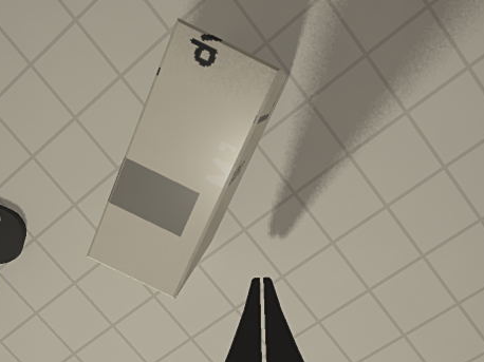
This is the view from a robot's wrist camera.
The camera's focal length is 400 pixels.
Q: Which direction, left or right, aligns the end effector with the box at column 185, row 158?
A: left
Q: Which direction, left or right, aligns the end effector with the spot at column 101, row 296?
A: left
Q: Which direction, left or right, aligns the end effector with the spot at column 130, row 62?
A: left
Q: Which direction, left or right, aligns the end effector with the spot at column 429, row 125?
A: right
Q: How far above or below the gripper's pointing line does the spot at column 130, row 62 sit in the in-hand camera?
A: up 7.0 centimetres
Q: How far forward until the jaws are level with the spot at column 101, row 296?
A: 1.8 centimetres
